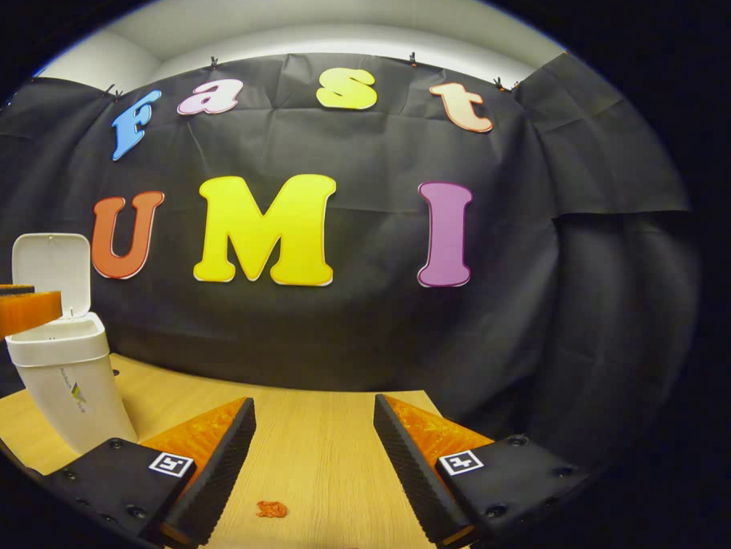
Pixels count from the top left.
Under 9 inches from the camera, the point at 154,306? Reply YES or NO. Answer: NO.
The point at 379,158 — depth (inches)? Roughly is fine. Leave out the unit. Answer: 25
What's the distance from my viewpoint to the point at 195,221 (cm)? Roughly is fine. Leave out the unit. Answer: 54
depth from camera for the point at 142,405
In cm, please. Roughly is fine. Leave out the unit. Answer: 37
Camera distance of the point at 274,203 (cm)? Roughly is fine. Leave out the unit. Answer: 58
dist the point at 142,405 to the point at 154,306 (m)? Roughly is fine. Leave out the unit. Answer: 0.32
